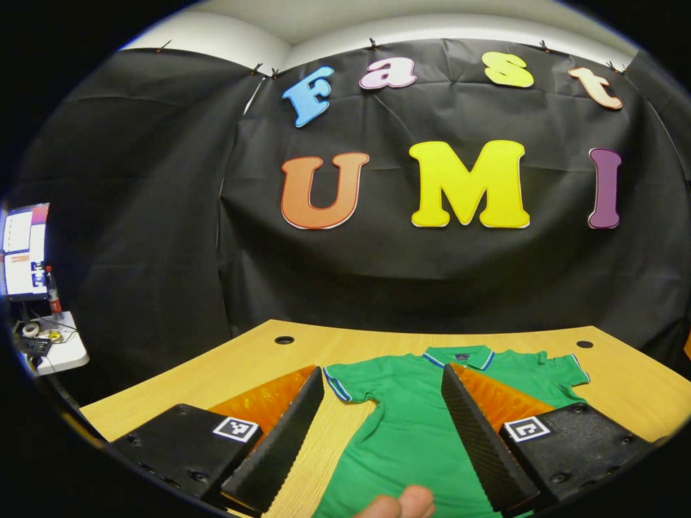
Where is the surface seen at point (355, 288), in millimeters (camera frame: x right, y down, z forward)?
(29, 96, 661)

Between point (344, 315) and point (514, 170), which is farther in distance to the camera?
point (344, 315)

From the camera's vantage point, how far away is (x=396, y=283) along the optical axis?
620 mm

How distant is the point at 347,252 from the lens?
2.134 ft

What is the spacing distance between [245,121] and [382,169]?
26.97 inches

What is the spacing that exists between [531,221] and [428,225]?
0.980 ft

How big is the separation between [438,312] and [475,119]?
66.6cm

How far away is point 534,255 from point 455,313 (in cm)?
29.9

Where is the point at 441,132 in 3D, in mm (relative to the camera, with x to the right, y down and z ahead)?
(255, -416, 526)

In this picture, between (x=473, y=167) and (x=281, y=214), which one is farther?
(x=281, y=214)

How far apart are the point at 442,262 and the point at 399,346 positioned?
27.5cm

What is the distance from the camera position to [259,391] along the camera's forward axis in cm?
9.2

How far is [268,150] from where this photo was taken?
734mm

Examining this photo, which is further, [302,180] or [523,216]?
[302,180]

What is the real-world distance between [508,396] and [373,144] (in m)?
0.72

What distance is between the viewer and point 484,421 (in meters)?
0.06

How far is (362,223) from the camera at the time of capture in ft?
2.08

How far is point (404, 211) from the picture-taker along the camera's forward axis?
59.7cm

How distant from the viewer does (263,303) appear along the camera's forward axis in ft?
2.56

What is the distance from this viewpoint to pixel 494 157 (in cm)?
48.2

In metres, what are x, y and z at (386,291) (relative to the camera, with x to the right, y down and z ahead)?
(0.112, 0.102, 0.631)
